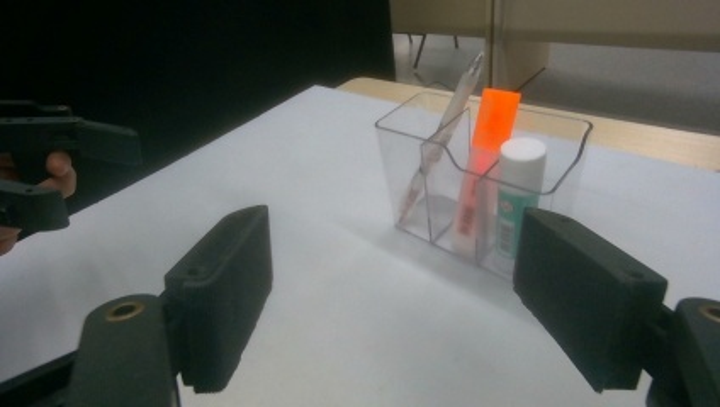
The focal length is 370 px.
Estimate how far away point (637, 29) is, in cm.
131.7
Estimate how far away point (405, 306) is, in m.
0.26
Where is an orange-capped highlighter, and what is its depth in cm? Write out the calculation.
Location: (493, 124)
Opposite edges: (465, 257), (502, 90)
Apparent span = sqrt((502 - 465)**2 + (257 - 90)**2) = 171 px
Actual span ~ 12.2 cm
Depth = focal length * actual span / apparent span = 370 * 12.2 / 171 = 26.4 cm
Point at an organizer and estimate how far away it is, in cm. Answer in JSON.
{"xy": [423, 161], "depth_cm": 25.3}
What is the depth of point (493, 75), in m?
1.75
